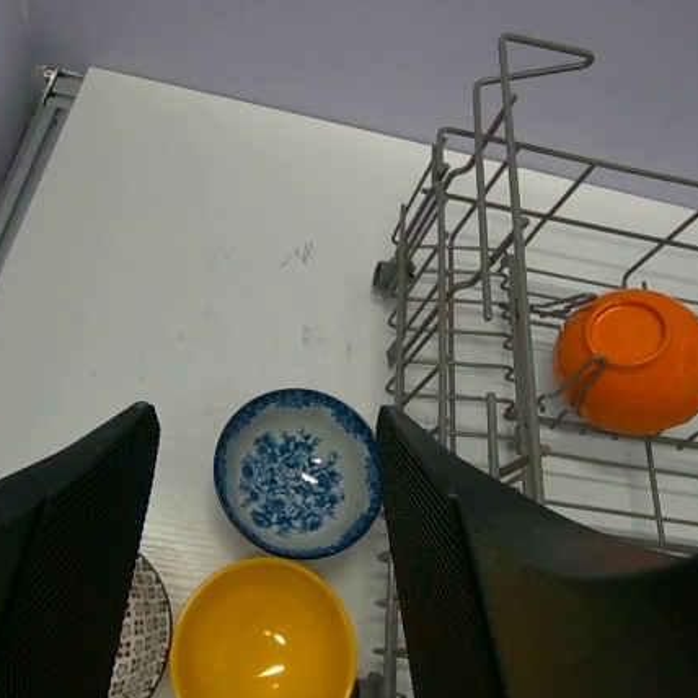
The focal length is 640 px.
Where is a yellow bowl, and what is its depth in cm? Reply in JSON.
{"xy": [265, 648], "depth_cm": 41.1}
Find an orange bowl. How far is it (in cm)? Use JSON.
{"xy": [659, 377], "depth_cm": 44.3}
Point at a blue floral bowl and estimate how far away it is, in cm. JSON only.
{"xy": [297, 455], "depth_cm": 48.5}
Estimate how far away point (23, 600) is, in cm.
7.9
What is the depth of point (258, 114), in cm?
65.9
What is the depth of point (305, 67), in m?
0.62
